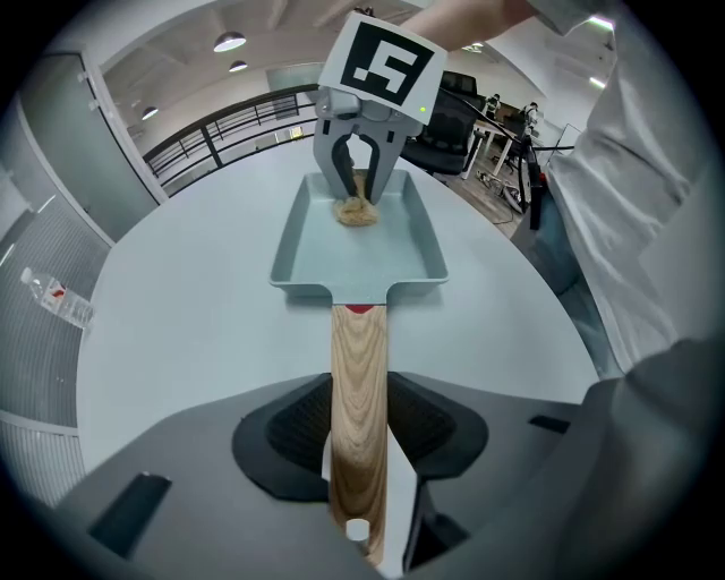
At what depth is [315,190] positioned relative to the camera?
0.790ft

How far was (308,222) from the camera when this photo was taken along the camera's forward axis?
22.5 centimetres

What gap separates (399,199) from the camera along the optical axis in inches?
9.69

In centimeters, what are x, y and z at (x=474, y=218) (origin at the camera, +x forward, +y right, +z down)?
(22.7, 18.4, -11.7)

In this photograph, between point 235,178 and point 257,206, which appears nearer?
point 257,206

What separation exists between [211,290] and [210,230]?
0.131 meters

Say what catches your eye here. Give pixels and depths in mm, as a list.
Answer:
- wooden handle (358, 397): 93 mm
- pan (317, 249): 199 mm

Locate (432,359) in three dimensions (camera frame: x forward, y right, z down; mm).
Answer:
(138, 66, 61)

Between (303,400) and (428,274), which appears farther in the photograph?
(428,274)

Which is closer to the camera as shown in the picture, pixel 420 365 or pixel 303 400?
pixel 303 400

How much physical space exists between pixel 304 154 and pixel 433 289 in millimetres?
419

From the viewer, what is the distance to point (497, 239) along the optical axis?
0.208m

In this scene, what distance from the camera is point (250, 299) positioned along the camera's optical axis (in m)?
0.167

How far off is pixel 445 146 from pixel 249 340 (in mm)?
1468

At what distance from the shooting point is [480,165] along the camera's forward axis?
184.5 centimetres

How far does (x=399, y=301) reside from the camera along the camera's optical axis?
0.540 ft

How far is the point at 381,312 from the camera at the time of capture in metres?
0.117

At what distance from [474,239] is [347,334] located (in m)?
0.220
